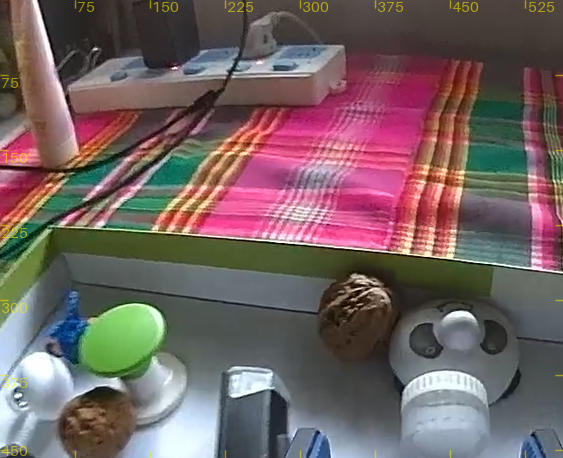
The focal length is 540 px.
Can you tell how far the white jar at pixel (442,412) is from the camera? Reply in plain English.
Seen from the camera, the white jar at pixel (442,412) lies at a depth of 14.1 cm.
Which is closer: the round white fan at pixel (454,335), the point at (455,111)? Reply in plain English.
Of the round white fan at pixel (454,335) and the point at (455,111), the lower depth value goes to the round white fan at pixel (454,335).
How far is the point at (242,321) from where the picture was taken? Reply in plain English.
Measured from the camera, the point at (242,321) is 21.9 cm away.
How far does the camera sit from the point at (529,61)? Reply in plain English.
The camera depth at the point at (529,61) is 47.8 cm.
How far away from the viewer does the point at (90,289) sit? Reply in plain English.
The estimated depth of the point at (90,289) from the camera is 25.6 cm.
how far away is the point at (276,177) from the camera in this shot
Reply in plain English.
The point at (276,177) appears at a camera distance of 30.9 cm.
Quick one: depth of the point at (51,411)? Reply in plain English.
In this image, the depth of the point at (51,411) is roughly 18.5 cm.
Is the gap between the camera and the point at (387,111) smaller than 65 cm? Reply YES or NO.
YES
